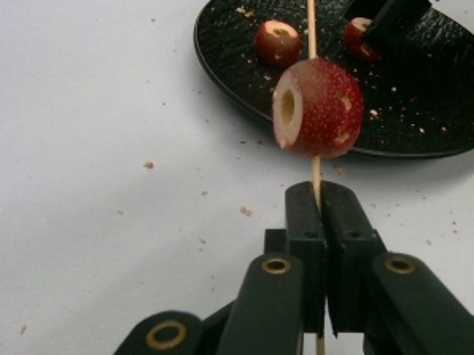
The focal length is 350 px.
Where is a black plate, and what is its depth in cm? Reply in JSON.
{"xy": [435, 89], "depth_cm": 22.9}
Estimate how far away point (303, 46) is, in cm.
24.4
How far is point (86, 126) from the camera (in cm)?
18.1
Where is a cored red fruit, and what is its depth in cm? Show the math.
Position in the image: (318, 105)
Edge pixels: (318, 58), (318, 155)
Apparent span = 155 − 58 = 97 px
Physical span ≈ 2.4 cm
Depth = focal length × physical span ÷ apparent span = 350 × 2.4 ÷ 97 = 8.7 cm
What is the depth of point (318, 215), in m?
0.087
